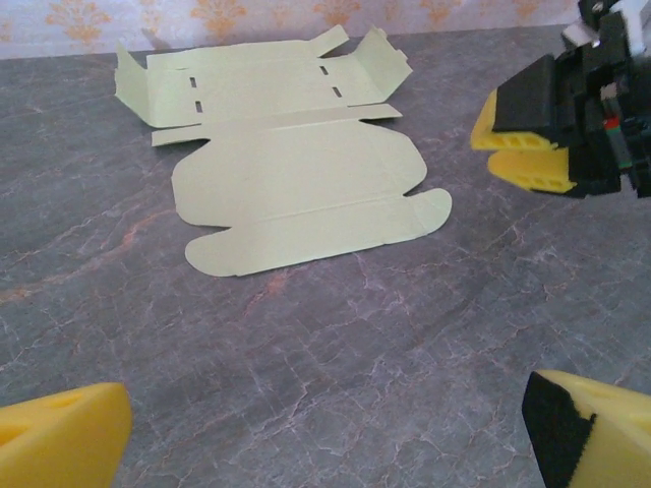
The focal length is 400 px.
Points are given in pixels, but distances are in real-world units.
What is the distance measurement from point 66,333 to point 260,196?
0.534 feet

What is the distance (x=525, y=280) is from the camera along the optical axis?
291 mm

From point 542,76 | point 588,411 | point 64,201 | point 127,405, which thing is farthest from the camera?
point 64,201

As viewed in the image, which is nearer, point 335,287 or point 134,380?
point 134,380

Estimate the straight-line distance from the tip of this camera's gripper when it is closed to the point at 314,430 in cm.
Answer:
13.9

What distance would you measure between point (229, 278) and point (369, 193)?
136 millimetres

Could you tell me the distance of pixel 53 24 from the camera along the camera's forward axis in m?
0.41

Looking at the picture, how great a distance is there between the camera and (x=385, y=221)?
1.036 feet

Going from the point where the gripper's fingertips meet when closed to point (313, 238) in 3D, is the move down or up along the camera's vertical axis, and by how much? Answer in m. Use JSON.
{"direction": "up", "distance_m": 0.040}

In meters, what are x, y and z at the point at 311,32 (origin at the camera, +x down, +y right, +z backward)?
(-0.266, -0.011, -0.497)

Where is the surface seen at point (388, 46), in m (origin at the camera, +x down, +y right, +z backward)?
(-0.214, 0.073, -0.428)

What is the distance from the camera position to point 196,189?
0.32 metres

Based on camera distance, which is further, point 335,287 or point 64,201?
point 64,201

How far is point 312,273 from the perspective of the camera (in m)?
0.28

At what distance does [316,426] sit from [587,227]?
0.28 meters

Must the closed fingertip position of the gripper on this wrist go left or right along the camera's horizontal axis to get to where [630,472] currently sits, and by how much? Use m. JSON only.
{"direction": "right", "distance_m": 0.048}

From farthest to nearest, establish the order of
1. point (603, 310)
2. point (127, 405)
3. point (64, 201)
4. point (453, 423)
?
point (64, 201), point (603, 310), point (453, 423), point (127, 405)

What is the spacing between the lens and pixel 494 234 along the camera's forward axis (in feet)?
1.04

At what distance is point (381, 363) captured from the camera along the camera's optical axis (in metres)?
0.24

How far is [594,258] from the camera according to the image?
0.31 m

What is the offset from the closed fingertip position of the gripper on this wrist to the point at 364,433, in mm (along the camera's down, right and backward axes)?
(68, 23, -123)

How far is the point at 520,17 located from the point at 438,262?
48.2 cm

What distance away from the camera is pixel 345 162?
35.7 cm

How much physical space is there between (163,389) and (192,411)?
0.02 m

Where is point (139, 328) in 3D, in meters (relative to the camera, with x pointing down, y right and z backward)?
(0.052, -0.111, -0.244)

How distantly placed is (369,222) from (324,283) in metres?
0.07

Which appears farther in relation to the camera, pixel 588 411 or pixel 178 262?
pixel 178 262
